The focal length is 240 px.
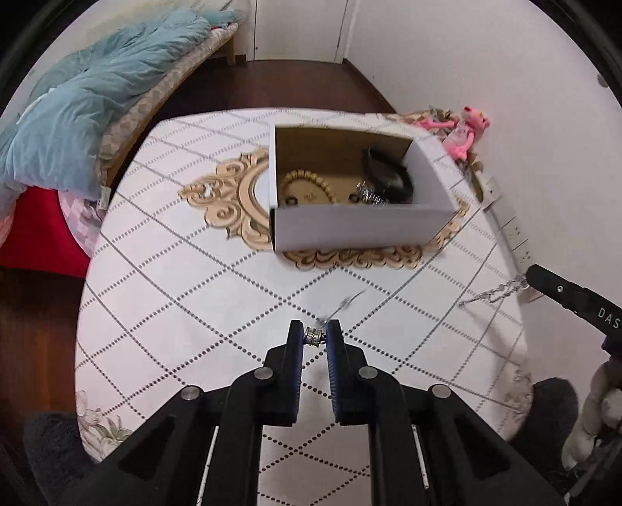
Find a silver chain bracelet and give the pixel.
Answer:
(494, 292)

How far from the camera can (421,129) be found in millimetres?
404

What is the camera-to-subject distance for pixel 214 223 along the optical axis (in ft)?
0.781

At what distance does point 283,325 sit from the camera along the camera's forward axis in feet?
0.661

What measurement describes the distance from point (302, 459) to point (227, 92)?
1.745 m

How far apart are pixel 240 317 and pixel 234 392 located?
5.45 inches

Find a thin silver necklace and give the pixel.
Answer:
[344,304]

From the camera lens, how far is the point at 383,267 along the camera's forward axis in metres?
0.241

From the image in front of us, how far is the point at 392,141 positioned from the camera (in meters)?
0.252

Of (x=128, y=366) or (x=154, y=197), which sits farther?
(x=154, y=197)

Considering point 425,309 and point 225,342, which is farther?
point 425,309

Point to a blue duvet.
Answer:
(78, 97)

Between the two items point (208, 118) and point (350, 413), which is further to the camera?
point (208, 118)

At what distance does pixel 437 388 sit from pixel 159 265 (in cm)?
24.7

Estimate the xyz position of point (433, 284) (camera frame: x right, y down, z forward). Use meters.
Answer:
(0.133, 0.023, 0.240)

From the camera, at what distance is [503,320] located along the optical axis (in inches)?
9.12

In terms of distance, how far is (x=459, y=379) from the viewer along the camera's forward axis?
194 millimetres

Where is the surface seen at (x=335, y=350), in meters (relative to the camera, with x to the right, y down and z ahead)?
(0.009, 0.035, 0.092)

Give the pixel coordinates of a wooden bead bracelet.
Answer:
(306,185)

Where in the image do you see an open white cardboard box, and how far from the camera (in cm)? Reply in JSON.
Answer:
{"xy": [361, 225], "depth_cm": 20.5}

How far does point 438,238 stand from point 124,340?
371 millimetres

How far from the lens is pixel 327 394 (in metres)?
0.180

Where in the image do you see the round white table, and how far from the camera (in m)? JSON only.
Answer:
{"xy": [175, 292], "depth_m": 0.199}
